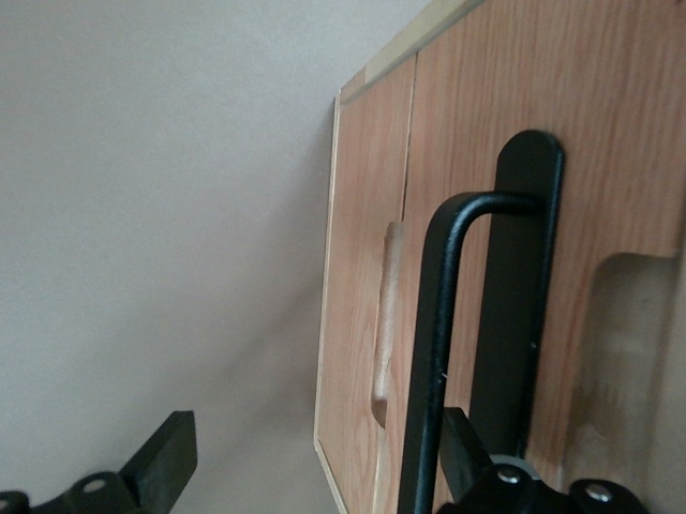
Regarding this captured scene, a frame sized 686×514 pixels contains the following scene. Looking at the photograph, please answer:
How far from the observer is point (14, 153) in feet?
0.94

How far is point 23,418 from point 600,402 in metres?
0.38

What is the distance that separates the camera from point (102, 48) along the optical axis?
0.953 feet

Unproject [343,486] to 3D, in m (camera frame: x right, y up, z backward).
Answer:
(-0.002, -0.160, -0.296)

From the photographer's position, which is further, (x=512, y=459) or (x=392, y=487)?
(x=392, y=487)

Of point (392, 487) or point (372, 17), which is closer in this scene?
point (392, 487)

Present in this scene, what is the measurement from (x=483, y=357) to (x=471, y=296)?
0.075ft

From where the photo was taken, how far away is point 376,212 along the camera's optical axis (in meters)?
0.25

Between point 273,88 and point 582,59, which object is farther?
point 273,88

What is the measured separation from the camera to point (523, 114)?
13.5cm

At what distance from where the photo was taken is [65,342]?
1.028 ft

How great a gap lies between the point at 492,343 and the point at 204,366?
27.2cm

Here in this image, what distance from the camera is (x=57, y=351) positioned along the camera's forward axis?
31.3 cm

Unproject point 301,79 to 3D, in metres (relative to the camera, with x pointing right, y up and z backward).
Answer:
(-0.035, 0.146, -0.331)

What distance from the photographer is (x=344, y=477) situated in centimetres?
29.4

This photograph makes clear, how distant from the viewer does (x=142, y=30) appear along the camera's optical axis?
29.5 cm

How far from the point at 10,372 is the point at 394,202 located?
308mm

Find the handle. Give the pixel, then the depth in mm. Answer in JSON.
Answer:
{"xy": [440, 354], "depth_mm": 124}
